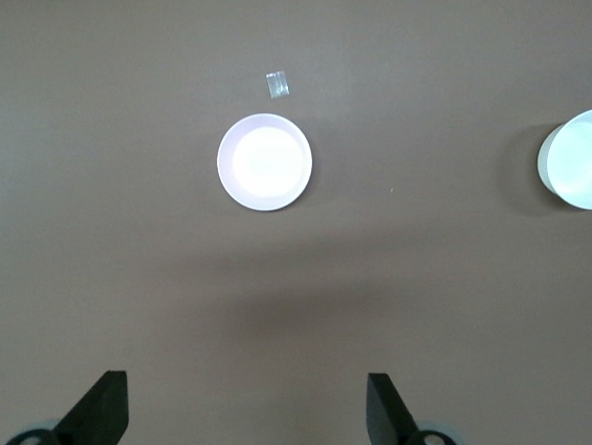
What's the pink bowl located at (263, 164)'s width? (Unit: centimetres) 12.2
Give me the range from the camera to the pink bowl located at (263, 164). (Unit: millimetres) 543
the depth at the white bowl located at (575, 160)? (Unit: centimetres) 52.0
